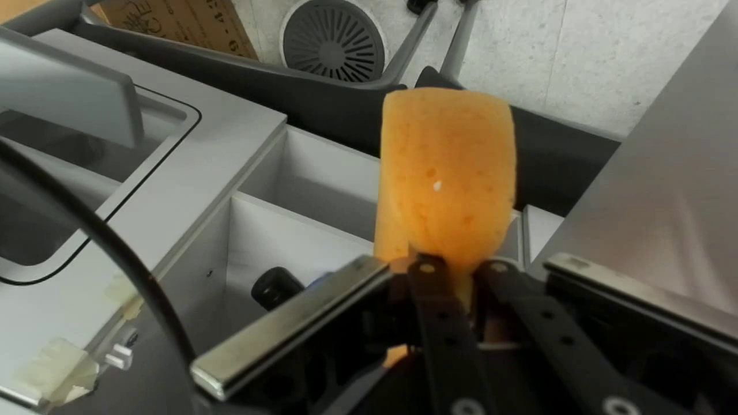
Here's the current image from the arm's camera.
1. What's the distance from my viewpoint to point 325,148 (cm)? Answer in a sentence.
In this image, the depth of point 325,148 is roughly 41.2 cm.
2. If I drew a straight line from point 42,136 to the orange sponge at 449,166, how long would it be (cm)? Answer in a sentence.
The actual distance between point 42,136 and the orange sponge at 449,166 is close to 34.4 cm.
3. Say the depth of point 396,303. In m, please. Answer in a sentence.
Point 396,303 sits 0.118 m from the camera.
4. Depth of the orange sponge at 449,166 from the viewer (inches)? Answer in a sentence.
In this image, the depth of the orange sponge at 449,166 is roughly 5.3 in.
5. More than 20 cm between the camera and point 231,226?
Yes
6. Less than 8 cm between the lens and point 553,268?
No
